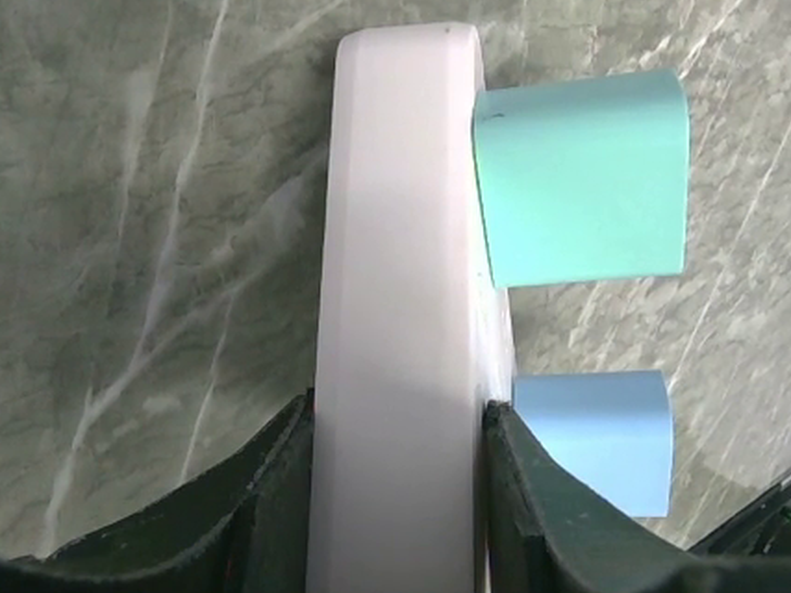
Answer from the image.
Q: In a top-bottom mirrored copy of this photo, which side shows the teal plug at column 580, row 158, left or right?
A: right
Q: To move the view from the white socket strip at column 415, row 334 over to the block at column 606, row 425, should the camera pan left or right?
A: right
Q: Measured horizontally, which side edge of the photo is a longer distance from the teal plug: right or left?
A: left
Q: In pixel coordinates where y counts downward from the top row, which of the white socket strip or the teal plug has the smaller y value?
A: the teal plug
Q: After turning the printed photo 180 degrees, which side of the block at column 606, row 425 is the white socket strip on, left or right?
A: right
Q: Reading the photo as a north-up map, which of the block at column 606, row 425 or the white socket strip would you reach first when walking in from its southern edge?
A: the block
